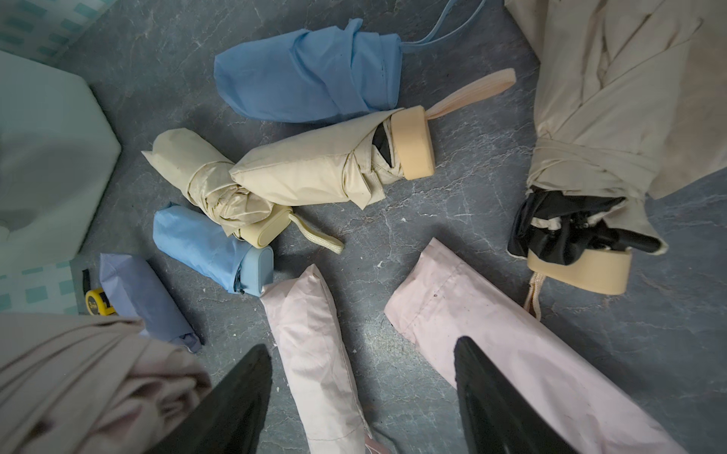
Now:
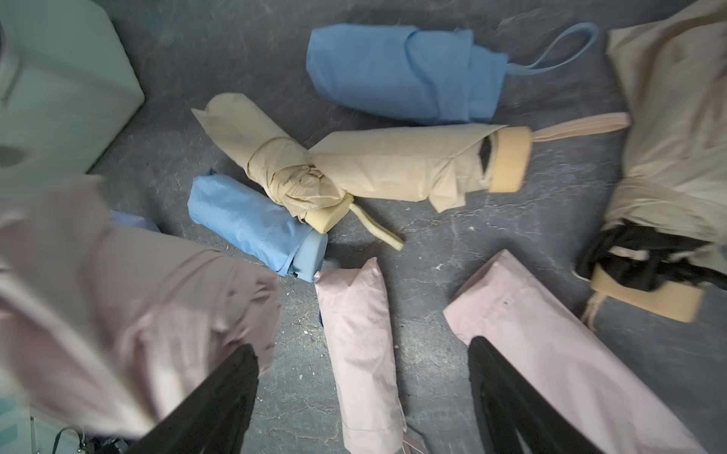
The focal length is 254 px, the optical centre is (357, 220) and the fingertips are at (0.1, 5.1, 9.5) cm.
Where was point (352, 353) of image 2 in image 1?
[299, 363]
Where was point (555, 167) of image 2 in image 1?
[474, 140]
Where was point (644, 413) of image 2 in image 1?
[601, 403]
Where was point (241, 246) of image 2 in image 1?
[198, 270]
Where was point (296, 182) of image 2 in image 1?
[226, 203]
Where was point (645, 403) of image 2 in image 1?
[600, 392]
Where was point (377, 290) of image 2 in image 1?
[316, 297]
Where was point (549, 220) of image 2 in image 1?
[477, 198]
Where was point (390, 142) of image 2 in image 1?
[296, 148]
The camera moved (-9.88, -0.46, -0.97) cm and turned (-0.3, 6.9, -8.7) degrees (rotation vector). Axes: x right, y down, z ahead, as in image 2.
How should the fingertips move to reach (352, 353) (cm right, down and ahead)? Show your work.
Same point in image 1: (299, 363)
Lens distortion: small
With the camera's turn undone = (299, 363) rotated by (0.3, -6.9, 8.7) degrees = (244, 354)
Disparity in x = 244 − 352 = -108 px
Pixels from centre = 244 − 357 = -113 px
Depth = (focal length × move right − pixels from centre × move ahead) / disparity = (254 × (-9.88) − (-113) × (-0.97)) / (-108) = (-2509.52 − 109.61) / (-108) = -2619.13 / (-108) = 24.3 cm
Right of the camera ≈ -0.4 cm
Down from the camera ≈ 11.9 cm
From the fingertips = (right, down, depth) − fingertips = (-0.4, 11.9, 24.3) − (0.1, 5.1, 9.5) = (-0.5, 6.8, 14.8) cm
Would the fingertips close on that exact spot? no
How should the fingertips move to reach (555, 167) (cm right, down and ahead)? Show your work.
Same point in image 1: (474, 140)
Lens distortion: small
With the camera's turn undone = (474, 140) rotated by (0.3, -6.9, 8.7) degrees = (449, 158)
Disparity in x = 449 − 555 = -106 px
Pixels from centre = 449 − 357 = 92 px
Depth = (focal length × move right − pixels from centre × move ahead) / disparity = (254 × (-9.88) − 92 × (-0.97)) / (-106) = (-2509.52 − (-89.24)) / (-106) = -2420.28 / (-106) = 22.8 cm
Right of the camera ≈ 17.8 cm
Down from the camera ≈ -4.4 cm
From the fingertips = (right, down, depth) − fingertips = (17.8, -4.4, 22.8) − (0.1, 5.1, 9.5) = (17.7, -9.5, 13.3) cm
Would the fingertips close on that exact spot? no
